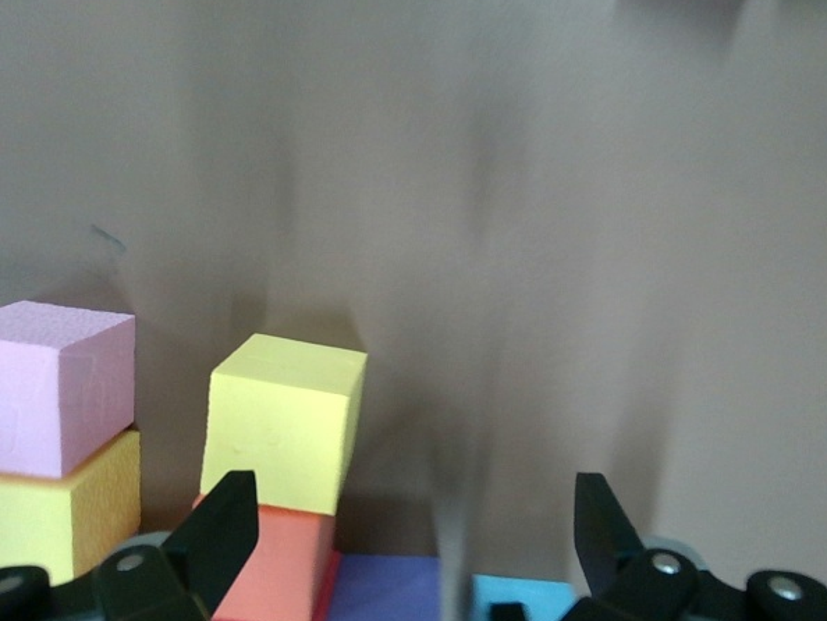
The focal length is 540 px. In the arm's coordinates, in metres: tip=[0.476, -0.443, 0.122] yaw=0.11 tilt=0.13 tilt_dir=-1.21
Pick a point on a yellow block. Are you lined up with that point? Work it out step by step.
Yellow block: at (283, 412)
Where the gripper would land: (423, 362)
Offset right in the image ≈ -0.057 m
Offset up in the image ≈ 0.002 m
Image right, in the arm's axes = (cos(yaw), sin(yaw)) = (cos(0.11), sin(0.11)) = (0.994, 0.110)
Image up, in the arm's axes = (-sin(yaw), cos(yaw)) = (-0.110, 0.994)
Move = offset right · image right + offset up · image up = -0.057 · (0.994, 0.110) + 0.002 · (-0.110, 0.994) = (-0.057, -0.004) m
Goal = tip + move = (0.476, -0.443) + (-0.057, -0.004) = (0.419, -0.447) m
Length of the move = √((-0.057)² + (-0.004)²) = 0.057 m
Lined up (within 0.02 m)? 0.057 ≥ 0.02, so no
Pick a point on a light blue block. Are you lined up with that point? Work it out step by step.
Light blue block: at (549, 600)
Where the gripper would land: (423, 362)
Offset right in the image ≈ 0.073 m
Offset up in the image ≈ -0.153 m
Image right, in the arm's axes = (cos(yaw), sin(yaw)) = (cos(0.11), sin(0.11)) = (0.994, 0.110)
Image up, in the arm's axes = (-sin(yaw), cos(yaw)) = (-0.110, 0.994)
Move = offset right · image right + offset up · image up = 0.073 · (0.994, 0.110) + (-0.153) · (-0.110, 0.994) = (0.089, -0.144) m
Goal = tip + move = (0.476, -0.443) + (0.089, -0.144) = (0.565, -0.587) m
Length of the move = √(0.089² + (-0.144)²) = 0.169 m
Lined up (within 0.02 m)? 0.169 ≥ 0.02, so no
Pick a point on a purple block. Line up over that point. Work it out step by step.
Purple block: at (66, 357)
Where the gripper would land: (423, 362)
Offset right in the image ≈ -0.156 m
Offset up in the image ≈ 0.023 m
Image right, in the arm's axes = (cos(yaw), sin(yaw)) = (cos(0.11), sin(0.11)) = (0.994, 0.110)
Image up, in the arm's axes = (-sin(yaw), cos(yaw)) = (-0.110, 0.994)
Move = offset right · image right + offset up · image up = -0.156 · (0.994, 0.110) + 0.023 · (-0.110, 0.994) = (-0.158, 0.006) m
Goal = tip + move = (0.476, -0.443) + (-0.158, 0.006) = (0.318, -0.437) m
Length of the move = √((-0.158)² + 0.006²) = 0.158 m
Lined up before the move (within 0.02 m)? 0.158 ≥ 0.02, so no
